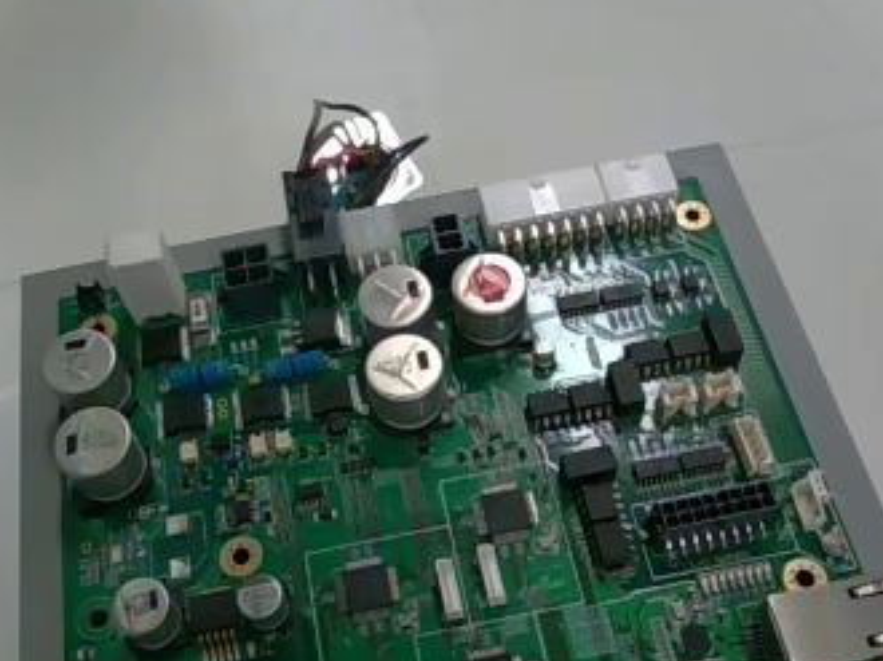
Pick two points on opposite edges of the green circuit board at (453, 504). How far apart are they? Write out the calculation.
Real size ≈ 17.2 cm
Endpoints: (63, 580), (806, 436)
Size in the image = sqrt((806 - 63)^2 + (580 - 436)^2) = 757 px
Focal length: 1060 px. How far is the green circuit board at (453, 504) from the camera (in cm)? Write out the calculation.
Distance = focal length * real size / size in the image = 1060 * 17.2 / 757 = 24.1 cm
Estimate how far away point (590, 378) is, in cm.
25.3
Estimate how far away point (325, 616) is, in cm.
23.0
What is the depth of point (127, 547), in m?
0.24
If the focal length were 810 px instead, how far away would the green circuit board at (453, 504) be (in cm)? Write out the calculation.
Distance = focal length * real size / size in the image = 810 * 17.2 / 757 = 18.4 cm
